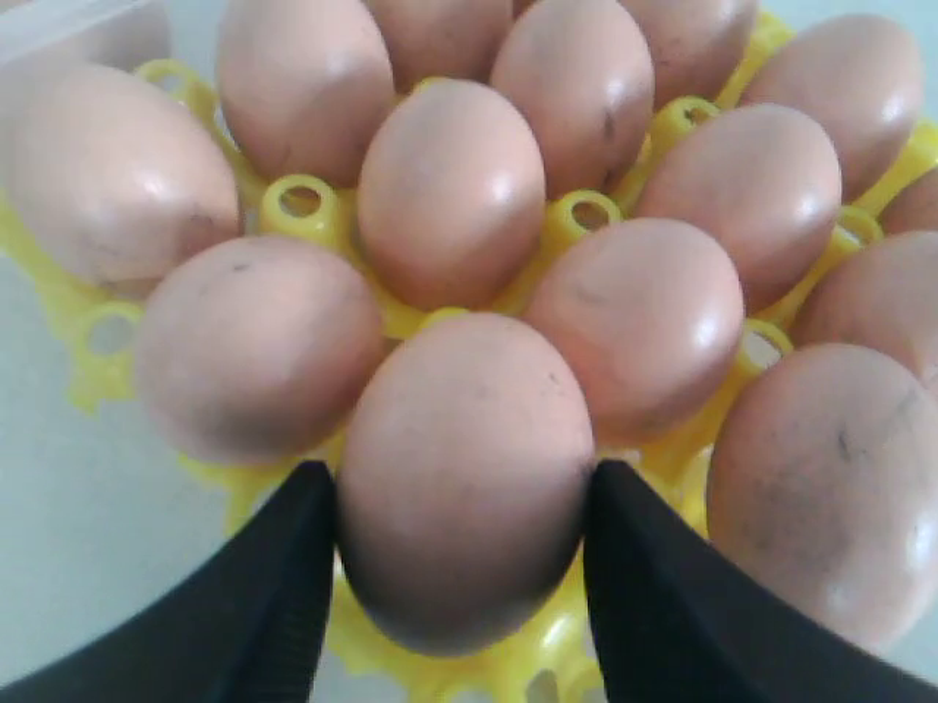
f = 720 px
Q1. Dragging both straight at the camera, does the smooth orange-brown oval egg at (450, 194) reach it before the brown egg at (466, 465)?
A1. no

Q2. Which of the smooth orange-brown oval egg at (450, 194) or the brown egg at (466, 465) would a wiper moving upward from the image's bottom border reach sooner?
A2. the brown egg

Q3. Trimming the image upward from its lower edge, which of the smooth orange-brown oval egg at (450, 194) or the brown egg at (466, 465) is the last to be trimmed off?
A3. the smooth orange-brown oval egg

